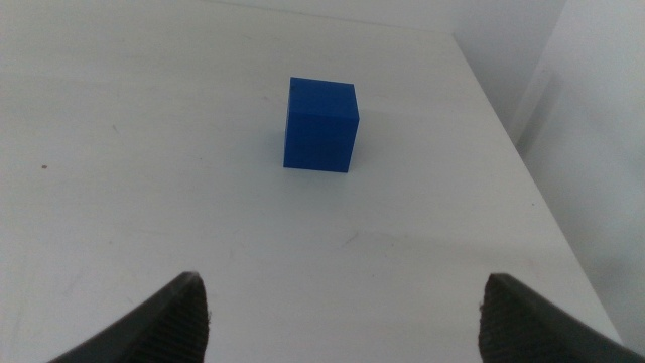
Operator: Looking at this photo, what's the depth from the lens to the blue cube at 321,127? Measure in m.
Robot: 0.330m
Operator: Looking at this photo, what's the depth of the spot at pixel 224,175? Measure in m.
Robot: 0.326m
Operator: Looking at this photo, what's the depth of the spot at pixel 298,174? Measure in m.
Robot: 0.344m
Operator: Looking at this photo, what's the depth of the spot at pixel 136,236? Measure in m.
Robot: 0.273m
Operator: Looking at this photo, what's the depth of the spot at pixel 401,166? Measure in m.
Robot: 0.374m
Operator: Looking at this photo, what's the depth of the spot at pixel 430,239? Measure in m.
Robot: 0.316m
